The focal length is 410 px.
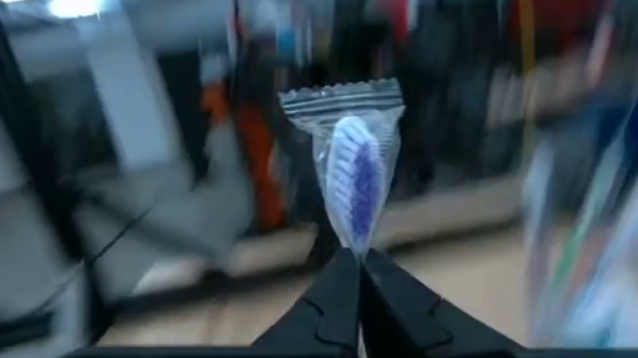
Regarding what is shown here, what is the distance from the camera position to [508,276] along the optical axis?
17.49 inches

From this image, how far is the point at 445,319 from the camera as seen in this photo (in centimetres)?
6.5

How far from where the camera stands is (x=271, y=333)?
60mm

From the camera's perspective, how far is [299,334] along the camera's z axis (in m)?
0.060

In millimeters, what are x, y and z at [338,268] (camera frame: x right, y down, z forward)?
(4, 20, 88)

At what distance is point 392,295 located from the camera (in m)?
0.075

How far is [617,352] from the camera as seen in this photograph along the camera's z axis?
0.111 feet

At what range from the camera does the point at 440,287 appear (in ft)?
1.501

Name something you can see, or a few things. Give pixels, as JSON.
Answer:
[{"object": "wrapped toothbrush", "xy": [352, 169]}]

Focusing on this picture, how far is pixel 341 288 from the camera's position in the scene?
3.03 inches
